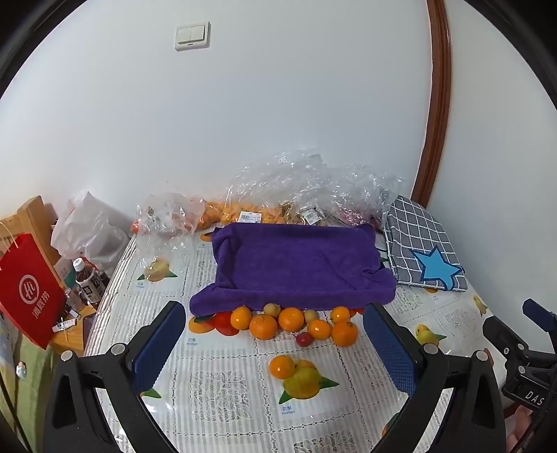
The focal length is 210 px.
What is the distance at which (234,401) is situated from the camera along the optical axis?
21.5cm

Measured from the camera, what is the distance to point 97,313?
0.286m

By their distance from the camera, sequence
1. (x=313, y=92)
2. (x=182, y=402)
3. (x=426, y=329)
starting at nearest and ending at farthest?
(x=182, y=402) < (x=426, y=329) < (x=313, y=92)

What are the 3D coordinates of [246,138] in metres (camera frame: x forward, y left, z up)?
(0.530, 0.077, 0.279)

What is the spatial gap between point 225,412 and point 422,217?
0.683 metres

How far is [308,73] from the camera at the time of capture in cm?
44.4

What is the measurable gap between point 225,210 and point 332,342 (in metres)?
0.407

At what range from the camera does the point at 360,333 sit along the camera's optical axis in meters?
0.315

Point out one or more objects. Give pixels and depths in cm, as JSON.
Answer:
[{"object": "blue star", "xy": [437, 268], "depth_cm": 41.9}, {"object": "shallow rectangular tray", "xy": [296, 265], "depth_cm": 43.8}]

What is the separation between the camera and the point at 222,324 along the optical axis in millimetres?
315

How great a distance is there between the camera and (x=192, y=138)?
0.500 meters

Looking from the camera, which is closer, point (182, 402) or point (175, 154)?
point (182, 402)

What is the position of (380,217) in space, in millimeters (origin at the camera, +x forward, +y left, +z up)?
(523, -282, 63)

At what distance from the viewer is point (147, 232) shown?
395 mm

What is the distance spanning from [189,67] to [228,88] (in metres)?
0.131

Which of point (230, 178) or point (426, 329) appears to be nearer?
point (426, 329)

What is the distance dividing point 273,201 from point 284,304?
1.018 ft

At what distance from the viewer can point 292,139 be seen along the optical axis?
55.1 centimetres
